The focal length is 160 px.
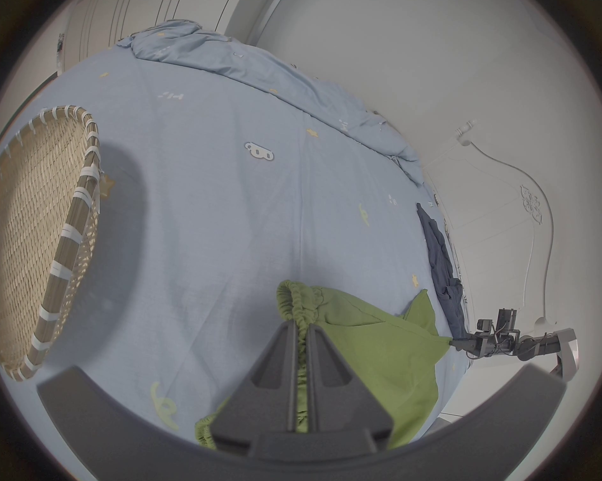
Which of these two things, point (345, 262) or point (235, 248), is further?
point (345, 262)

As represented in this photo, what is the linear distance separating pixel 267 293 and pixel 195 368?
10.6 centimetres

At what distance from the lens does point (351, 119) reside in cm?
46.2

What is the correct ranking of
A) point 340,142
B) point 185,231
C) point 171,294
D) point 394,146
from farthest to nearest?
point 394,146 → point 340,142 → point 185,231 → point 171,294

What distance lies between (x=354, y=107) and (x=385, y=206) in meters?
0.448

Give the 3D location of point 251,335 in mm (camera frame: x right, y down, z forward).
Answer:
(-50, 96, 148)

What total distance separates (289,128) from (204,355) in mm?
412

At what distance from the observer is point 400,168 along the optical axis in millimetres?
685

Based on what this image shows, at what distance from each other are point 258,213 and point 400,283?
317 mm

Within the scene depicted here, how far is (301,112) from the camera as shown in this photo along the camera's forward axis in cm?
38.7

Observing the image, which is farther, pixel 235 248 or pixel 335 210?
pixel 335 210

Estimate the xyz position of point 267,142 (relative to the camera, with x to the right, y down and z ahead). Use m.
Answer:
(-0.060, -0.176, 0.264)

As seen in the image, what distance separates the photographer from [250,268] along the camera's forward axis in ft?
0.570

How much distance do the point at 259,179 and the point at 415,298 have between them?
0.403 metres

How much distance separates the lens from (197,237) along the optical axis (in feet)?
0.509

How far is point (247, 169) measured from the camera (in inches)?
8.65

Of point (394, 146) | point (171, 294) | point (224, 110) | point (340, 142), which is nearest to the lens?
point (171, 294)

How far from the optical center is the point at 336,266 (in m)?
0.239

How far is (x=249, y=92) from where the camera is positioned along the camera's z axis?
0.310m

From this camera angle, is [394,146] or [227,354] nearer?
[227,354]

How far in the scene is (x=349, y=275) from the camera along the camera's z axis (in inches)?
9.65

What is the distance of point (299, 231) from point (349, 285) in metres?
0.111

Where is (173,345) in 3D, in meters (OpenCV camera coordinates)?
(-0.115, 0.095, 0.108)
